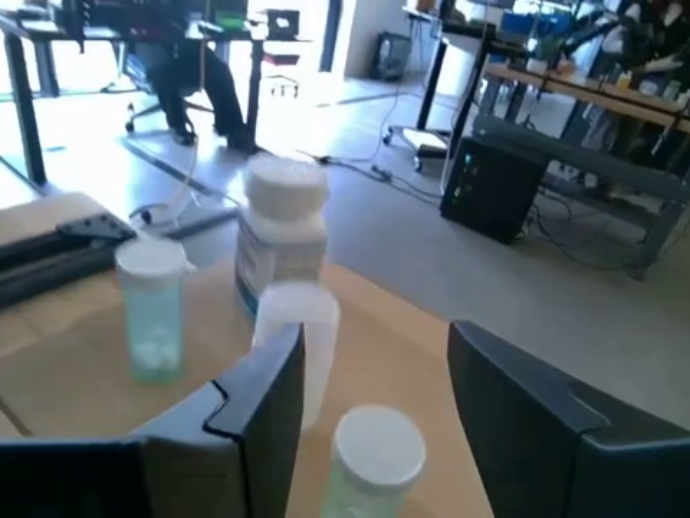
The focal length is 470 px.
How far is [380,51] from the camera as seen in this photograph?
18.101 feet

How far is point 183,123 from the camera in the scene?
9.975 ft

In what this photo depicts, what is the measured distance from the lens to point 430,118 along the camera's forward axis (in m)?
4.167

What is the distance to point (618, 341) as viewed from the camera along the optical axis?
6.680 feet

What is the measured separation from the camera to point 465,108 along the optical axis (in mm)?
3221

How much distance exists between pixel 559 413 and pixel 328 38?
18.547 feet

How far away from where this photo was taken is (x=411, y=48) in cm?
545.5

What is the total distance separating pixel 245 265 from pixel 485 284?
212.8 cm

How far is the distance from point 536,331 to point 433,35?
215.5 cm

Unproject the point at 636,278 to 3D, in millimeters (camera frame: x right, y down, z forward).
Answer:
(1629, 108, 2603)

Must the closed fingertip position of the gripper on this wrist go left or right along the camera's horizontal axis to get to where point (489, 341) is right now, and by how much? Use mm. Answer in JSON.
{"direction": "right", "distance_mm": 19}

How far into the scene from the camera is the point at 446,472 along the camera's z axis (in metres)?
0.198

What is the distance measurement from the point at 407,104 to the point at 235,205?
290.1 cm

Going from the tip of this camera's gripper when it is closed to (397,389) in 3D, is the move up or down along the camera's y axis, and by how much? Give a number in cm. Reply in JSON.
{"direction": "down", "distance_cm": 4.6}

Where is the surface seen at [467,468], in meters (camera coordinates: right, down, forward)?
(0.053, 0.091, 0.202)

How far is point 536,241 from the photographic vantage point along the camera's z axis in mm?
2772

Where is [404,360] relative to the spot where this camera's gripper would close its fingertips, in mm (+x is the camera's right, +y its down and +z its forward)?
(23, 36, 143)

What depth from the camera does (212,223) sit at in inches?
90.17

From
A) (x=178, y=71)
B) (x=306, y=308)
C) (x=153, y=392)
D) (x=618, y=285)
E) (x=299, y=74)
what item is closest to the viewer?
(x=306, y=308)

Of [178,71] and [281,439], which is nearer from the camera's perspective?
[281,439]

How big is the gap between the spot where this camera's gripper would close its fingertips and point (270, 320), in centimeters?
7.5

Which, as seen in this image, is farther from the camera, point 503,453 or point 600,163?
point 600,163

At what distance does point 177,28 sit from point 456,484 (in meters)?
2.409

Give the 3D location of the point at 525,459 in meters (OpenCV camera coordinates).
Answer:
(0.028, 0.032, 0.073)

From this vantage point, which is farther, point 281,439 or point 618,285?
point 618,285

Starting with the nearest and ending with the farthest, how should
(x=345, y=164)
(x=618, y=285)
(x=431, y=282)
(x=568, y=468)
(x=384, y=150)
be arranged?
(x=568, y=468) → (x=431, y=282) → (x=618, y=285) → (x=345, y=164) → (x=384, y=150)

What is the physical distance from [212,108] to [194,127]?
0.773 feet
